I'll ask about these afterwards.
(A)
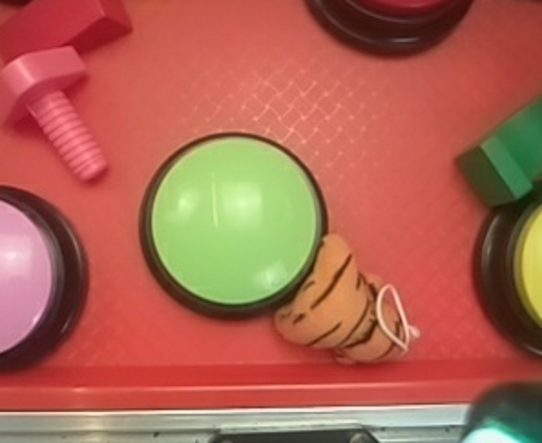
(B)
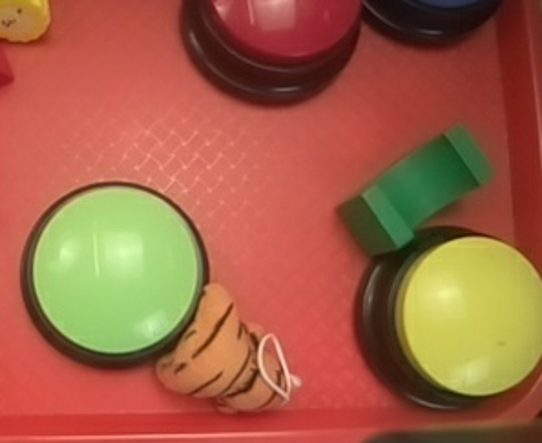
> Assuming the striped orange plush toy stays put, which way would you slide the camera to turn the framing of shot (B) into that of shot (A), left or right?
left
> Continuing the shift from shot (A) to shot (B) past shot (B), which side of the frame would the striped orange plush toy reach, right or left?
left
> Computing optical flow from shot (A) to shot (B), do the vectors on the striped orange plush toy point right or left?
left
